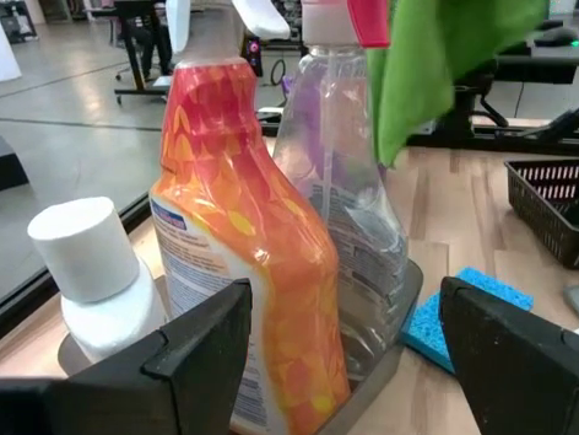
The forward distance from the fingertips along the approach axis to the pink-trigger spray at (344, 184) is 119 millimeters.
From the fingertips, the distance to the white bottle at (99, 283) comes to 85 millimeters.
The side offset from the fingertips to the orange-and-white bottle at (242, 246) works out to 42 millimeters to the left.
